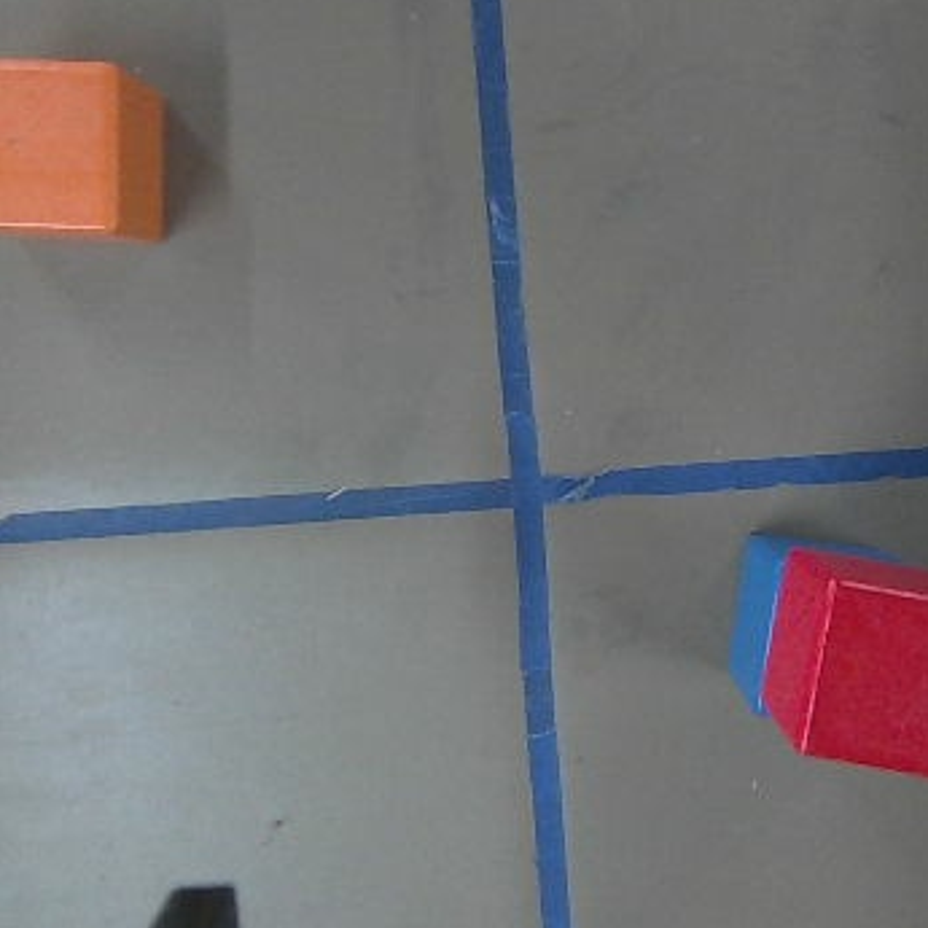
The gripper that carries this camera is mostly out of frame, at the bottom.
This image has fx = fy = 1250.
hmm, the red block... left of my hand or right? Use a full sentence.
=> Horizontally, the red block is offset from the gripper to the right.
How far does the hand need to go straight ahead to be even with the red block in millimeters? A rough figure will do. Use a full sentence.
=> The forward distance from the fingertips along the tool axis to the red block is 168 mm.
